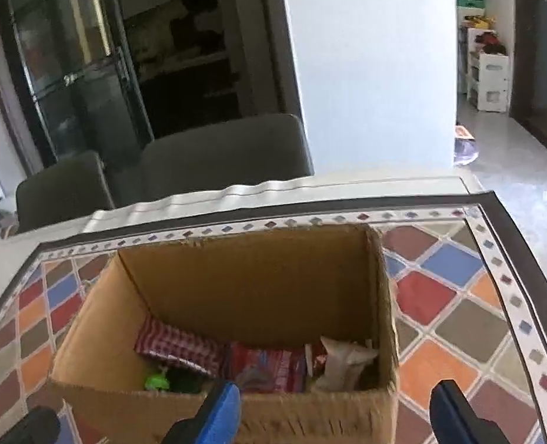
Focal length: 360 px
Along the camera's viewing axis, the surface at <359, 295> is 29.3 cm out.
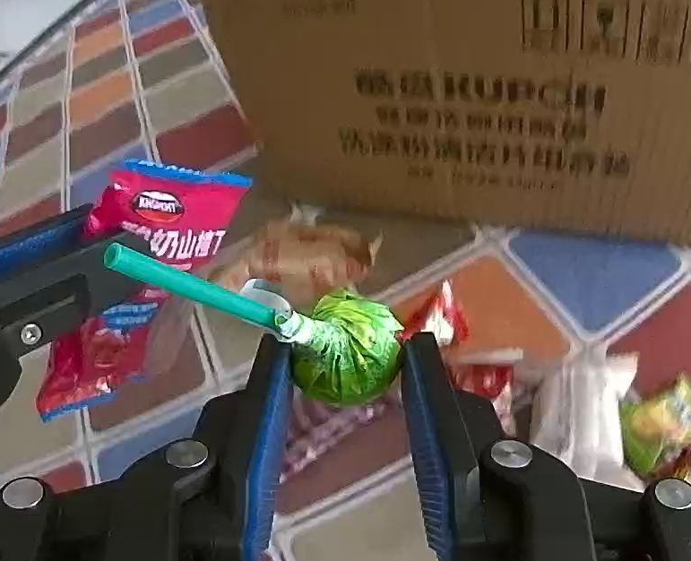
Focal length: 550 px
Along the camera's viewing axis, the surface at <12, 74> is 55.9 cm out.
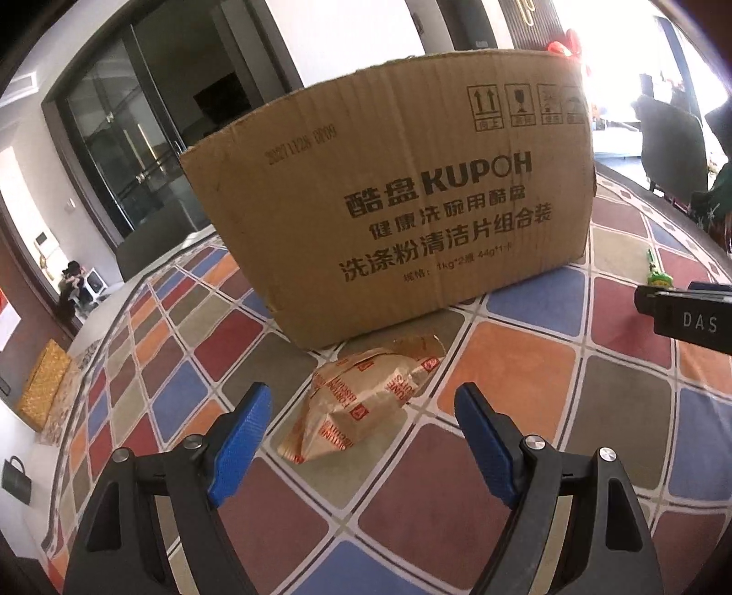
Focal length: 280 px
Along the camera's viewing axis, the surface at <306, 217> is 12.4 cm out.
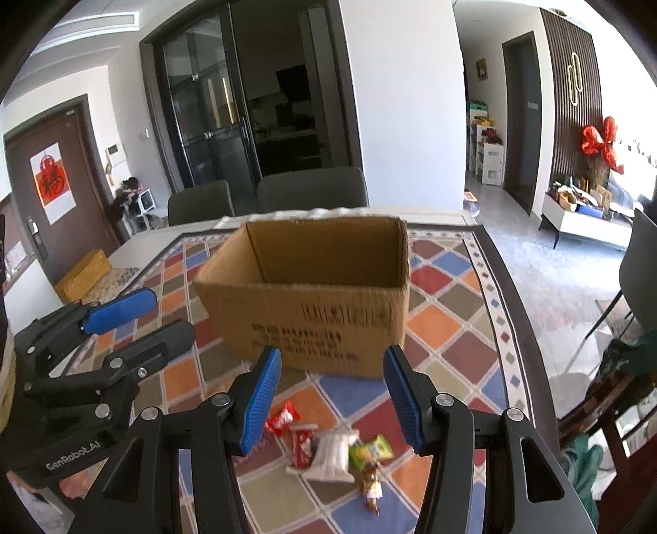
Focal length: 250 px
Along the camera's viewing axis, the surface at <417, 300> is 38.9 cm out.
